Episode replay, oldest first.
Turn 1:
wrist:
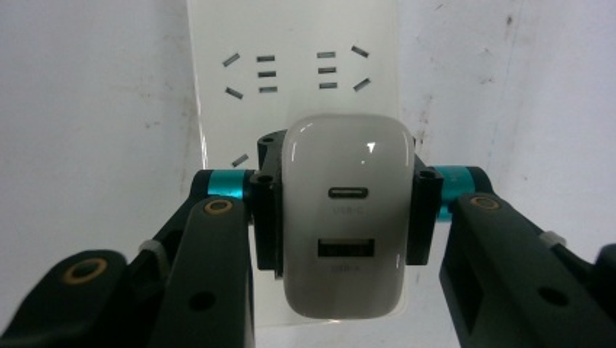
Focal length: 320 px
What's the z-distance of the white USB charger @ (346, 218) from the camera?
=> 3.4 in
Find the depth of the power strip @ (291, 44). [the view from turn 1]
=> 5.2 in
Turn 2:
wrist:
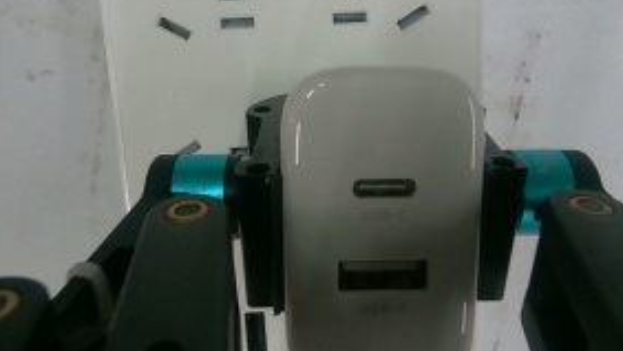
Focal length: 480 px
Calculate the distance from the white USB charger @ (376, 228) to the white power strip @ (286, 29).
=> 2.0 in
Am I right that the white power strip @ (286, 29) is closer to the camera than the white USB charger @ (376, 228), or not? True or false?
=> False
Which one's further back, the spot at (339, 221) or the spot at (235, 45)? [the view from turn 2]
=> The spot at (235, 45)
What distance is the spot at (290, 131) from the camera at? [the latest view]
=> 3.3 in
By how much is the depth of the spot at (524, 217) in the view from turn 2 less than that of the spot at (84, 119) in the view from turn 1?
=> 2.8 in
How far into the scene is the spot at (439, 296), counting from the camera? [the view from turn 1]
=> 6.9 in
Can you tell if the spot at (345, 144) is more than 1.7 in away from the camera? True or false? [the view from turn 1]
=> True
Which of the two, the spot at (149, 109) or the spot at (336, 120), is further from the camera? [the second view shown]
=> The spot at (149, 109)
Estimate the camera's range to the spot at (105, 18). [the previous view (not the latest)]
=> 6.1 in
